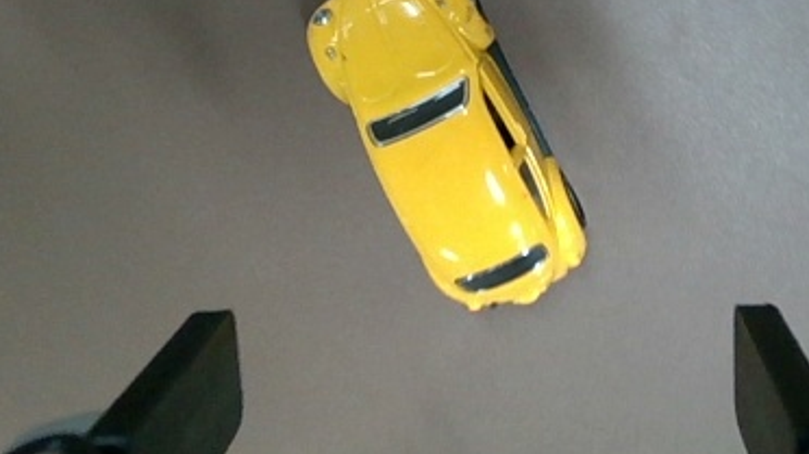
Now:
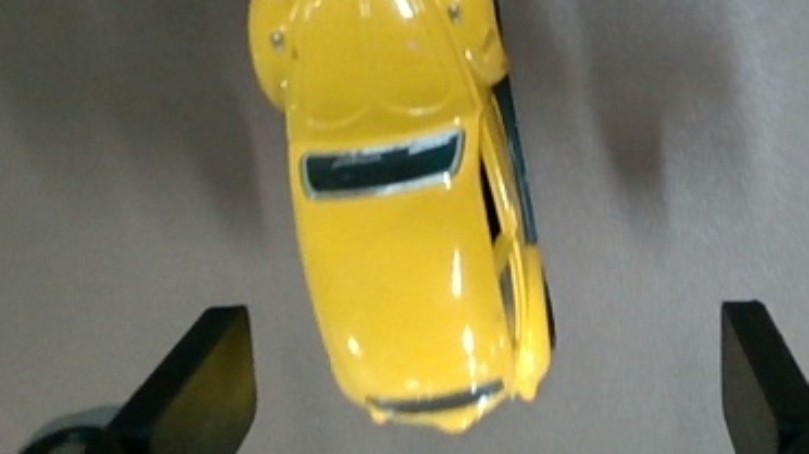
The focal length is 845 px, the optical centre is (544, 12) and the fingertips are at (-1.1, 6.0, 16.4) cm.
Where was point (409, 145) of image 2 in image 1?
[433, 96]
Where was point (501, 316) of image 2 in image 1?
[527, 195]
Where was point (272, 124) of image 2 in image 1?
[343, 117]
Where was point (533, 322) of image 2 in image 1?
[560, 204]
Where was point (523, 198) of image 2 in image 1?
[532, 128]
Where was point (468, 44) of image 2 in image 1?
[456, 21]
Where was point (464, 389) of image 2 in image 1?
[519, 255]
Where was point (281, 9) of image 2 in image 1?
[328, 32]
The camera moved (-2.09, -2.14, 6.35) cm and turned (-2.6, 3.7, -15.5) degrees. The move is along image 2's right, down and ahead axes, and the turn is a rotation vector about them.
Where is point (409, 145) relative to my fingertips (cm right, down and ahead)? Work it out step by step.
Match in image 1: (433, 96)
Lens distortion: small
Without the rotation = (433, 96) rotated by (2.6, -3.7, 15.5) degrees = (364, 18)
Parallax in y = 18 − 145 = -127 px
Pixels from centre = 18 − 12 = 6 px
Depth = (focal length × move down − pixels from centre × move ahead) / parallax = (845 × (-2.14) − 6 × 6.35) / (-127) = (-1808.3 − 38.1) / (-127) = -1846.4 / (-127) = 14.5 cm
Right of the camera = (x − centre x) × depth / focal length = (409 − 544) × 14.5 / 845 = -2.3 cm
Down from the camera = (y − centre y) × depth / focal length = (145 − 12) × 14.5 / 845 = 2.3 cm
Offset = (right, down, depth) − fingertips = (-2.3, 2.3, 14.5) − (-1.1, 6.0, 16.4) = (-1.2, -3.7, -1.9) cm
Between the fingers? no
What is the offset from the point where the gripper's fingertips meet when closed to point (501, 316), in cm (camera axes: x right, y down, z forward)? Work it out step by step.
Match in image 1: (527, 195)
Lens distortion: small
Without the rotation = (527, 195) rotated by (2.6, -3.7, 15.5) degrees = (430, 138)
Parallax in y = 138 − 316 = -178 px
Pixels from centre = 138 − 12 = 126 px
Depth = (focal length × move down − pixels from centre × move ahead) / parallax = (845 × (-2.14) − 126 × 6.35) / (-178) = (-1808.3 − 800.1) / (-178) = -2608.4 / (-178) = 14.7 cm
Right of the camera = (x − centre x) × depth / focal length = (501 − 544) × 14.7 / 845 = -0.7 cm
Down from the camera = (y − centre y) × depth / focal length = (316 − 12) × 14.7 / 845 = 5.3 cm
Offset = (right, down, depth) − fingertips = (-0.7, 5.3, 14.7) − (-1.1, 6.0, 16.4) = (0.4, -0.7, -1.7) cm
Between the fingers? yes
